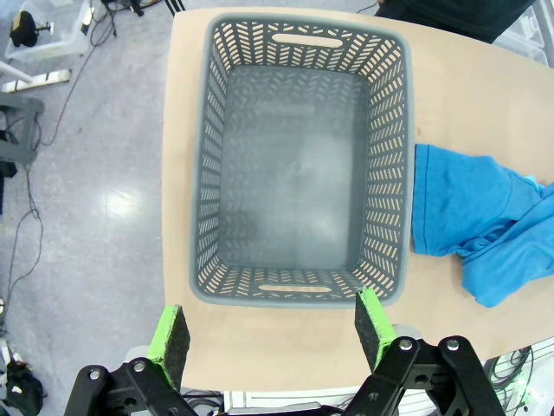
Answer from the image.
Based on this photo, what's the distance between the shiny grey floor @ [96, 224] and point [287, 231] in centimetres? Round it. Tell me briefly. Around 120 cm, point to point.
Of the shiny grey floor @ [96, 224] and point [304, 153], which sits deeper in the scene? Tell me briefly. The shiny grey floor @ [96, 224] is more distant.
Which is the more faraway one, point [44, 231] or point [287, 231]? Tell me briefly. My answer is point [44, 231].
hey which is further back, point [379, 281] or point [483, 22]
Tell me briefly. I'd go with point [483, 22].
Point [483, 22] is how far from point [304, 153] in centimetres? Round it. Tell me briefly. Roughly 54 cm.
What is the distance between the camera and point [235, 276] in centimetres? Round it. Tell me briefly. I'd say 37 cm.
Find the depth of point [454, 229]. Answer in centimetres. Round it. Tell me briefly. About 43 cm from the camera.
